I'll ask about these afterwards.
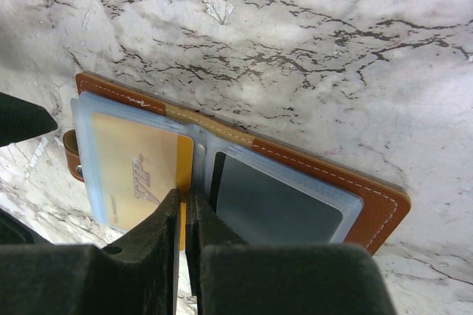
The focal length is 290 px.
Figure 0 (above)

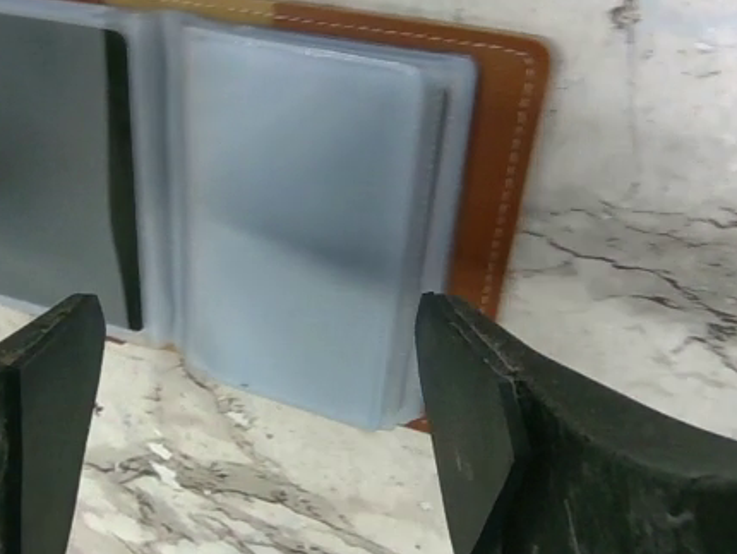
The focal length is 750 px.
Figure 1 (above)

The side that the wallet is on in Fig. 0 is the left.
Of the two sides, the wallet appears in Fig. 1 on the left.
